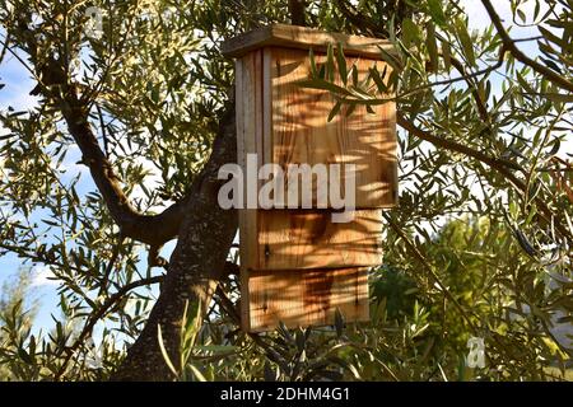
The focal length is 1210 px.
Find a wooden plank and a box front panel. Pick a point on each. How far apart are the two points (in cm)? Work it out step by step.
Wooden plank: at (243, 149), depth ≈ 167.4 cm
Box front panel: at (334, 135), depth ≈ 170.0 cm
Gap in the image plane ≈ 12.8 cm
Depth gap = 170.0 − 167.4 = 2.6 cm
Distance = √(gap in the image plane² + depth gap²) = √(12.8² + 2.6²) = 13.1 cm
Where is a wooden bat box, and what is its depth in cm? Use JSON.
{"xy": [304, 134], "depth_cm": 166.9}
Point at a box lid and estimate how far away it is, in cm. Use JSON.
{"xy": [303, 41], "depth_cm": 162.5}
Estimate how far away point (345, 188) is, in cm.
171.4
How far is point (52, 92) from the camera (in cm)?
201.3
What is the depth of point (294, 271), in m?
1.739
